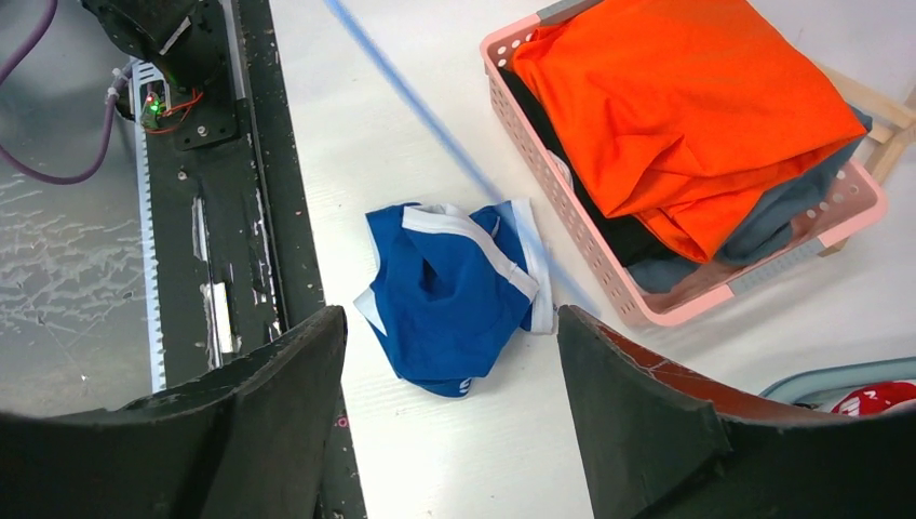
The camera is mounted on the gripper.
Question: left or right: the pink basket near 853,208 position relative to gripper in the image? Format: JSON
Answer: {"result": "right"}

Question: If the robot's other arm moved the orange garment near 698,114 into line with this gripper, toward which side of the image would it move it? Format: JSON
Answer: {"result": "left"}

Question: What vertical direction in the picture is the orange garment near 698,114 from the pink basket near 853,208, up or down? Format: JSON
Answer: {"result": "up"}

